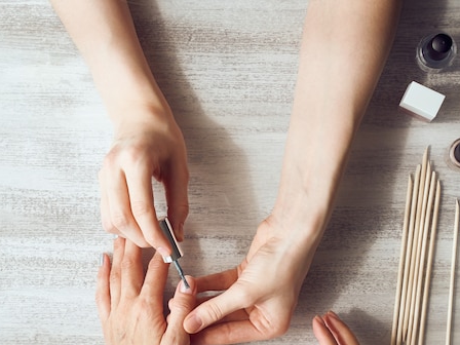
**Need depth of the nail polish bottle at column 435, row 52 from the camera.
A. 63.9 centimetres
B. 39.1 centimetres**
A. 63.9 centimetres

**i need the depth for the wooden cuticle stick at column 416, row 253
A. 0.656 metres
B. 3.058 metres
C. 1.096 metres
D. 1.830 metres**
A. 0.656 metres

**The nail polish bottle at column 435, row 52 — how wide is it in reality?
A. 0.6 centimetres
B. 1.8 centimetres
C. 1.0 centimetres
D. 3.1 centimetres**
D. 3.1 centimetres

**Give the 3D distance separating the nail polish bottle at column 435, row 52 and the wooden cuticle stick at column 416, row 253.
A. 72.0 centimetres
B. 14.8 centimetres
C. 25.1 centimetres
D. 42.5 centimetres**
B. 14.8 centimetres

